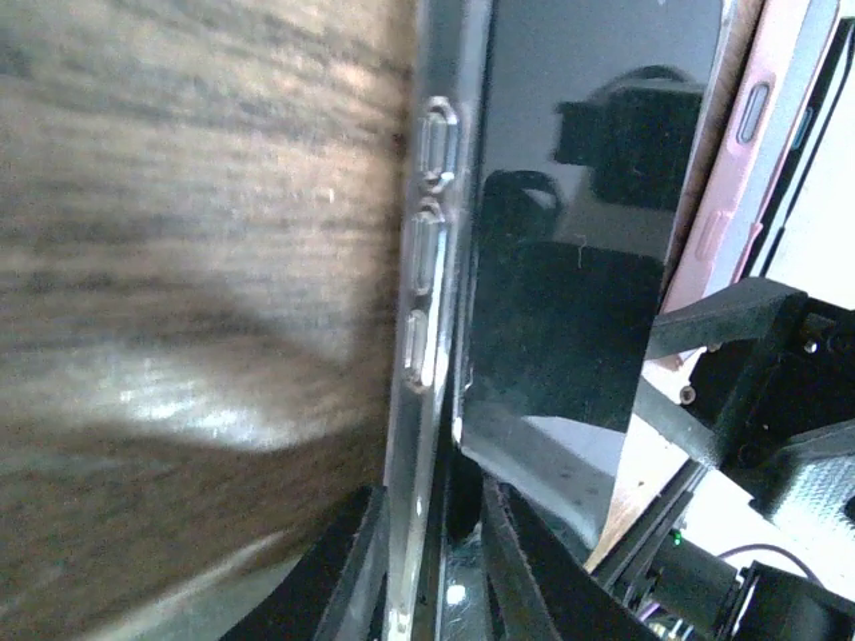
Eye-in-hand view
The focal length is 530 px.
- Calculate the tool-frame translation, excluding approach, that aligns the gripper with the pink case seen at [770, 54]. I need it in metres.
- Correction is 0.108 m right and 0.081 m up.
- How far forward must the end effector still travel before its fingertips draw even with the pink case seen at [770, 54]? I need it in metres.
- Something like 0.117 m.
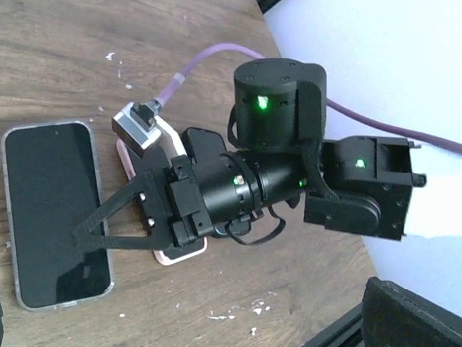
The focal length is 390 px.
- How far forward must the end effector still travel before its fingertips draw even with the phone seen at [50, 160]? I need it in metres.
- Something like 0.235 m.
